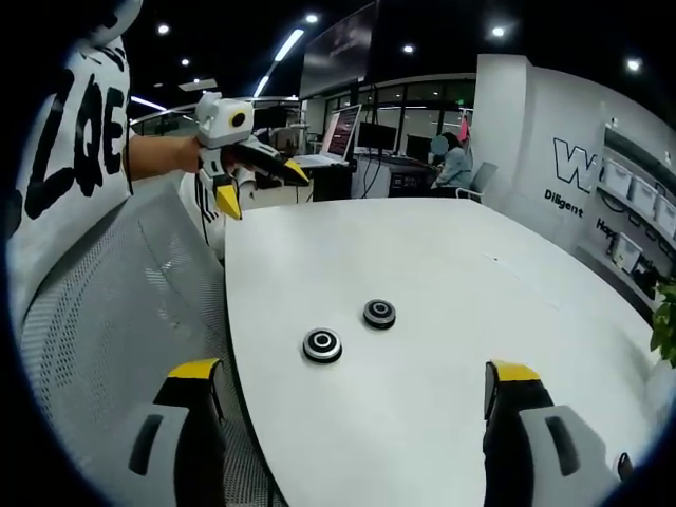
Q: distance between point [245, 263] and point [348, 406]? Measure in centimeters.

30.0 cm.

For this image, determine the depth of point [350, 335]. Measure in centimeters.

26.8 cm.

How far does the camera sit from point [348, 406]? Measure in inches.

7.3 in.

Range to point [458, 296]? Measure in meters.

0.351 m.

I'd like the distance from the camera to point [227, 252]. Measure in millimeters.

400 mm.

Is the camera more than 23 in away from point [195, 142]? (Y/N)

N.

